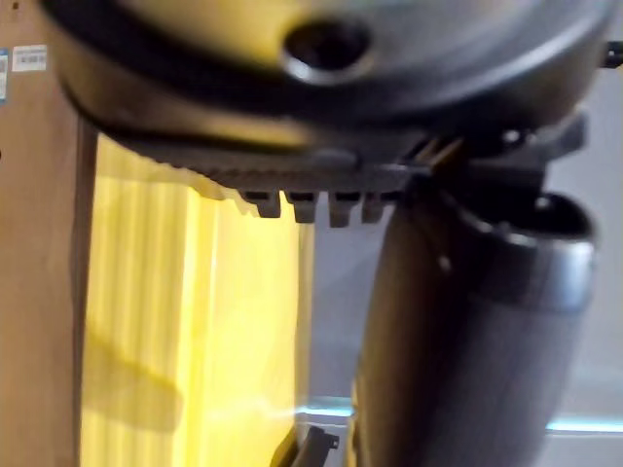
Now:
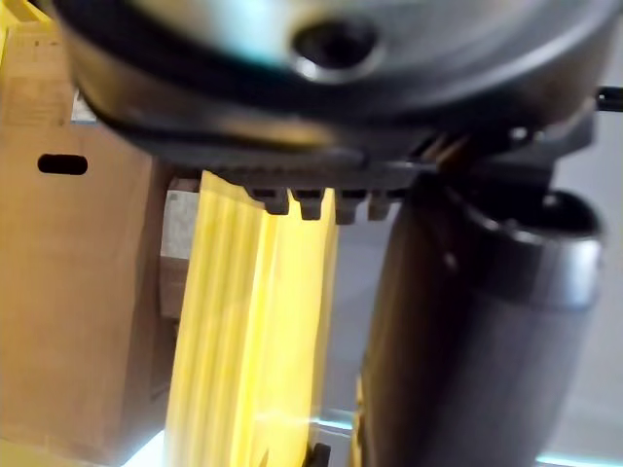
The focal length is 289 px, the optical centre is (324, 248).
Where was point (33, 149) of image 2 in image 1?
out of view
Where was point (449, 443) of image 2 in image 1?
on the gripper
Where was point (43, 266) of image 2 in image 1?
out of view
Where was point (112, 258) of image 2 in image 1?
[38, 266]
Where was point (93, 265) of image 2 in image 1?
[18, 275]
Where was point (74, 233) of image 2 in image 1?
out of view
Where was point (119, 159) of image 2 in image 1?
[34, 144]
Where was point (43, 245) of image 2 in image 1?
out of view
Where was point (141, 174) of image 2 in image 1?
[63, 161]
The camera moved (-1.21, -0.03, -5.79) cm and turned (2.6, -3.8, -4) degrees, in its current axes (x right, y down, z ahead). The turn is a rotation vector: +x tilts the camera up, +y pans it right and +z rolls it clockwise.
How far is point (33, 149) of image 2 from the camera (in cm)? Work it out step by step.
Same point in image 1: out of view, so can't triangulate
Estimated depth ~ 43.3 cm
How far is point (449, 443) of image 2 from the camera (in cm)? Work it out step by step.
Same point in image 1: it moves with the camera, so can't triangulate
Estimated depth ~ 5.8 cm
